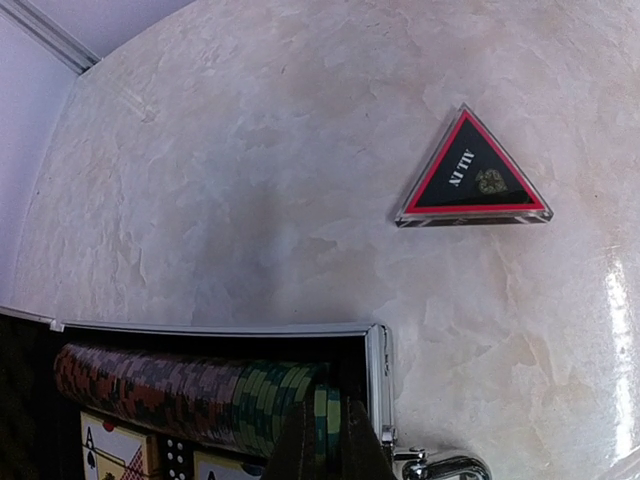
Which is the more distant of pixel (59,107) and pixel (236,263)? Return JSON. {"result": "pixel (59,107)"}
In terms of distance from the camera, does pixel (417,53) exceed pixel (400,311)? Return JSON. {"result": true}
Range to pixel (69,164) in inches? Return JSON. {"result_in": 12.3}
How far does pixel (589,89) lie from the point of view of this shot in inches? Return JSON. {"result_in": 5.4}
